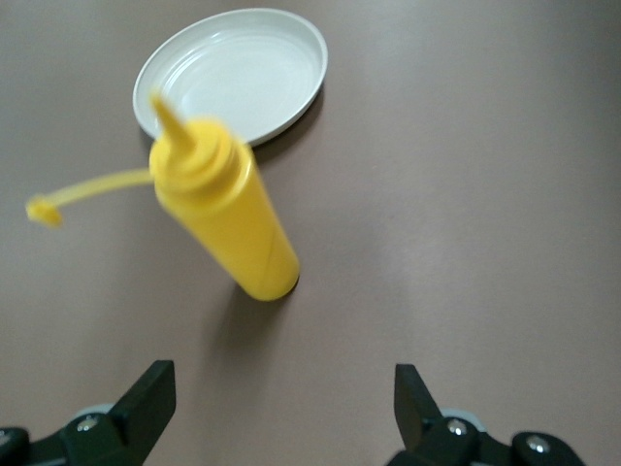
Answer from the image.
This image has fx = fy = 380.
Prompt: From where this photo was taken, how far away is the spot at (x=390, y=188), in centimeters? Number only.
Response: 31

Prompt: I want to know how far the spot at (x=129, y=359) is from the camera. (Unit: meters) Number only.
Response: 0.27

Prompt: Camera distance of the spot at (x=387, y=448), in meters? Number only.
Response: 0.22

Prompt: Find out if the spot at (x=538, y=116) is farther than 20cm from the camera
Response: yep

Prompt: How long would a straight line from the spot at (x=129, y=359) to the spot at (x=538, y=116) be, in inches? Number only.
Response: 15

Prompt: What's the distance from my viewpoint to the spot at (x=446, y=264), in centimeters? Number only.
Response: 27

